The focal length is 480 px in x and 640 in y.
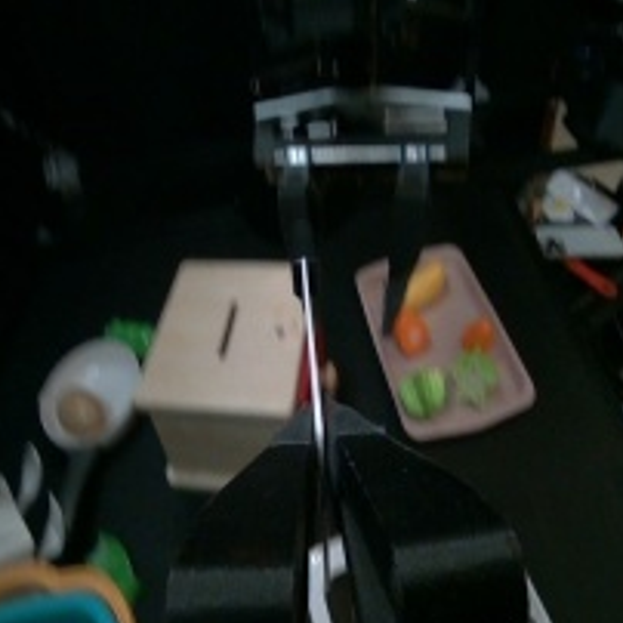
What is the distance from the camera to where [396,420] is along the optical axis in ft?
1.767

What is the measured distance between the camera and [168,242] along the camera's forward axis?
2.522 feet

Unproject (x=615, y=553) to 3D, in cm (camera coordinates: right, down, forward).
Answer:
(27.9, 16.7, 43.5)

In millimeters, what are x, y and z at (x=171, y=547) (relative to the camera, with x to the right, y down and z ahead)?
(-142, 179, 473)

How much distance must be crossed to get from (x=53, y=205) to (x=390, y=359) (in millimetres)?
647

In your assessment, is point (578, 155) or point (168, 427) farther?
point (578, 155)

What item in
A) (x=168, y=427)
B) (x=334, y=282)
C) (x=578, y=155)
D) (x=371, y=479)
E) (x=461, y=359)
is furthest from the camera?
(x=578, y=155)

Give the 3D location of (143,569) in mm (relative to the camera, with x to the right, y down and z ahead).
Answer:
(-168, 192, 462)

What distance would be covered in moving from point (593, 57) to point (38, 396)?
92.4 cm

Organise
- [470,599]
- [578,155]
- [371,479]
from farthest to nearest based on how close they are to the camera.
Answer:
[578,155] → [371,479] → [470,599]

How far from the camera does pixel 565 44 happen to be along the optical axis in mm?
919

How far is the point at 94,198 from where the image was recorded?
0.862 metres

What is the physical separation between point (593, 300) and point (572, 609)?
58.5 cm

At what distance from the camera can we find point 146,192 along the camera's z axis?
0.858 m

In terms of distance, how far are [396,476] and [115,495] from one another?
494 millimetres

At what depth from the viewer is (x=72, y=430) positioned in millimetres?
533

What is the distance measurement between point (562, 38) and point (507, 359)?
605 millimetres

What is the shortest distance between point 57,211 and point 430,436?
2.336 feet

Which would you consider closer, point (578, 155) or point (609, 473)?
point (609, 473)

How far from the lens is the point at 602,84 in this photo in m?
0.774

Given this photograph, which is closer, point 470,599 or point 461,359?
point 470,599

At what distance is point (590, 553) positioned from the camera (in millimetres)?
437

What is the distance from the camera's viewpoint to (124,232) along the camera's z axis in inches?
31.12
